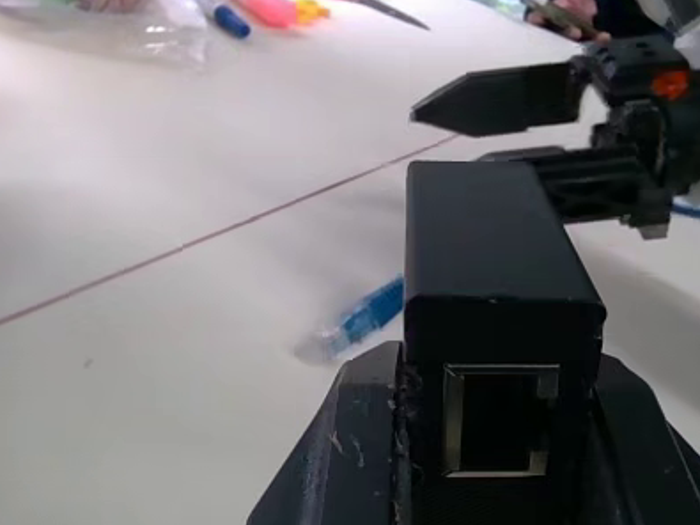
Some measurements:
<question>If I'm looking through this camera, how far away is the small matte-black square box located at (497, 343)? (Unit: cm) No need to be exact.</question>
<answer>Estimated at 7cm.</answer>
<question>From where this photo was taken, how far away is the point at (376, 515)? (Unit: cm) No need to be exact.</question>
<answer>The depth is 6cm.</answer>
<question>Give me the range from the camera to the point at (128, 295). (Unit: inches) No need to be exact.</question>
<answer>I'd estimate 10in.</answer>
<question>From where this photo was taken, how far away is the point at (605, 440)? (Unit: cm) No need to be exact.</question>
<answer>Approximately 7cm.</answer>
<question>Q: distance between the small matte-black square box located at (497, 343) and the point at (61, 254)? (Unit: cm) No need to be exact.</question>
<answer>I'd say 22cm.</answer>
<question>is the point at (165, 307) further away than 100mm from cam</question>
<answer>Yes</answer>
